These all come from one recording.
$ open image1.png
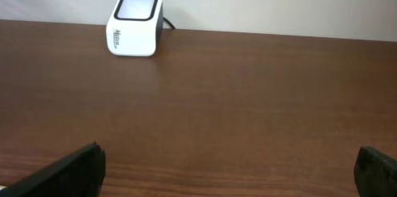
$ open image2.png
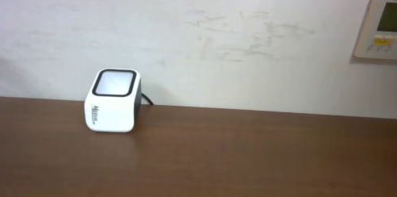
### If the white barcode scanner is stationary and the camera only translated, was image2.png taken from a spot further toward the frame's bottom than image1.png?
no

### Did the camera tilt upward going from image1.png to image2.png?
yes

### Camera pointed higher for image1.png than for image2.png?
no

